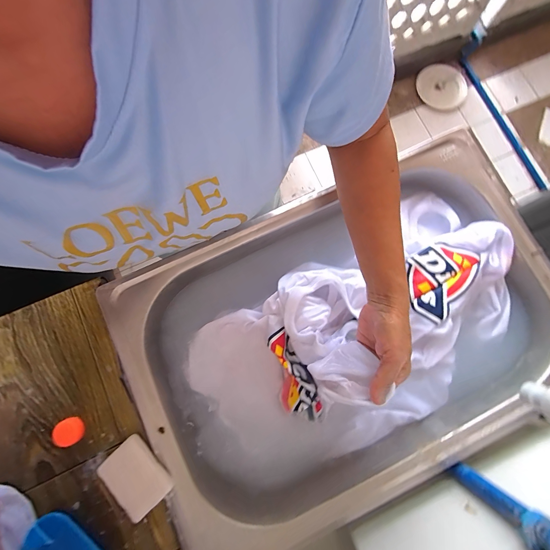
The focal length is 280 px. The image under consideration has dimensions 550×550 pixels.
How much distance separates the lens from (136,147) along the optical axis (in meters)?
0.16

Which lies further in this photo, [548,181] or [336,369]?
[548,181]

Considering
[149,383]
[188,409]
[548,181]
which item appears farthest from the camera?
[548,181]

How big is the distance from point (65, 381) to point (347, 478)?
40.0cm

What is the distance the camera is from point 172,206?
0.674 feet

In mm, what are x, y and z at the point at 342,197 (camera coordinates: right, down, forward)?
(87, -99, 355)

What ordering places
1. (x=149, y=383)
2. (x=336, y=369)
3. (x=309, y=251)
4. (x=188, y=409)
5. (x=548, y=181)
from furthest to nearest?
(x=548, y=181)
(x=309, y=251)
(x=188, y=409)
(x=149, y=383)
(x=336, y=369)

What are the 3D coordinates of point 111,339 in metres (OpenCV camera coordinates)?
(-0.222, 0.088, 0.378)

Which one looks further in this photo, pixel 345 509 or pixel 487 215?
pixel 487 215

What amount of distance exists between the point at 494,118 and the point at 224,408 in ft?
5.81

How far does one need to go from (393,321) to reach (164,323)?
0.32 meters

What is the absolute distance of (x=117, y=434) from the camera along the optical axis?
1.158 feet

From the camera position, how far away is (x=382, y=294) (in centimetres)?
32.7

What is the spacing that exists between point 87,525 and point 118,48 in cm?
47.0

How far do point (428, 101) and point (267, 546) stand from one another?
1731mm

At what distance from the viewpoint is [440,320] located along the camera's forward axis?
395mm

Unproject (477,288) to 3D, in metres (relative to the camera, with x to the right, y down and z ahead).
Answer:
(0.308, 0.021, 0.424)

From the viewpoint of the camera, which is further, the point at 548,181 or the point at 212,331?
the point at 548,181

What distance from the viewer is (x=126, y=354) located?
370 millimetres

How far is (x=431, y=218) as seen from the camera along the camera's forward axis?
0.46 metres

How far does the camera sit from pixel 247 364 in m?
0.43

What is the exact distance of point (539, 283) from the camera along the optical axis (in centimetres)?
40.5

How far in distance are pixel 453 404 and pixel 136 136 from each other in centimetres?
49.8
